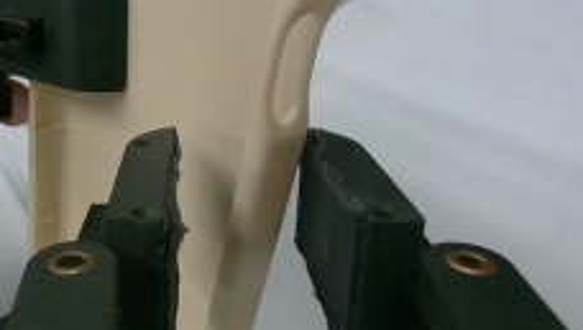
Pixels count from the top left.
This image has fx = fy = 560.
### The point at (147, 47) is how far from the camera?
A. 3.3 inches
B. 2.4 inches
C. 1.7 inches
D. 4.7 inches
D

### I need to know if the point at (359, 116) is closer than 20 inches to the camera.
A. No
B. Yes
B

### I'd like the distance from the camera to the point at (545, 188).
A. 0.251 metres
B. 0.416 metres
A

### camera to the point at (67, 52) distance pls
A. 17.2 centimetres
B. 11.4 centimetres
B

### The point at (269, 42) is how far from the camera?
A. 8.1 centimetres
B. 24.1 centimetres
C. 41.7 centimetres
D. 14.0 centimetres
A

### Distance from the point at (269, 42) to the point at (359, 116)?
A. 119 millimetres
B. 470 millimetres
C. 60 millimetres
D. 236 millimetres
D

